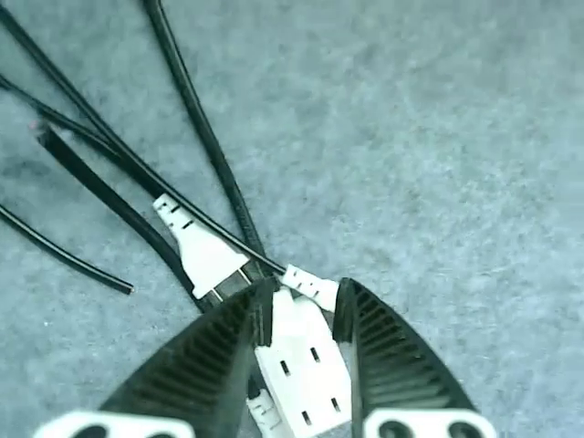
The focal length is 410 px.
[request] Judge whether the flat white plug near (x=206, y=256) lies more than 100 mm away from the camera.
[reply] yes
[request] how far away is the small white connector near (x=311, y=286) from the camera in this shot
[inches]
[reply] Approximately 6.4 in.
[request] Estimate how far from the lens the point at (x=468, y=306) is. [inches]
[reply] Maybe 7.2 in.
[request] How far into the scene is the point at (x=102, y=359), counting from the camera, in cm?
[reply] Close to 16.3 cm.
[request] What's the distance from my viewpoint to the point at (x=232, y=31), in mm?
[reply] The camera is 151 mm from the point at (x=232, y=31).
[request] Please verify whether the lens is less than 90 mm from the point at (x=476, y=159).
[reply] no
